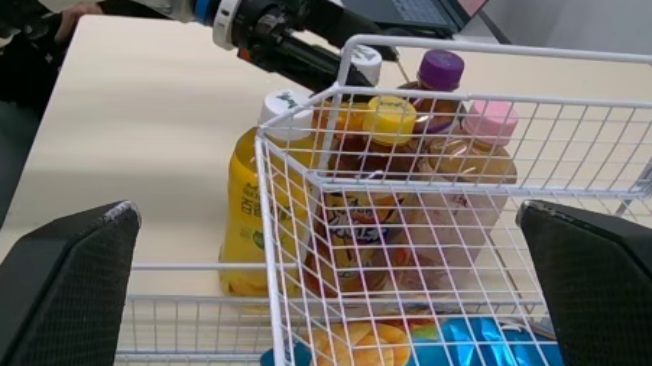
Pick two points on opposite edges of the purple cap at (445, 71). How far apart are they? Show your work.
Real span ≈ 2.9 cm
Edge pixels: (421, 64), (462, 76)
Span in pixels = √((462 - 421)² + (76 - 64)²) = 43 px
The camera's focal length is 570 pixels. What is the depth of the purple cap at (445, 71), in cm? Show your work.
Depth = focal length × real span / span in pixels = 570 × 2.9 / 43 = 38.4 cm
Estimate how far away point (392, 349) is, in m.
0.261
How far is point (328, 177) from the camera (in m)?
0.322
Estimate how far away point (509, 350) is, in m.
0.265
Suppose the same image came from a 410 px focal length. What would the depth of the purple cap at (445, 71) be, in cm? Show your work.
Depth = focal length × real span / span in pixels = 410 × 2.9 / 43 = 27.7 cm
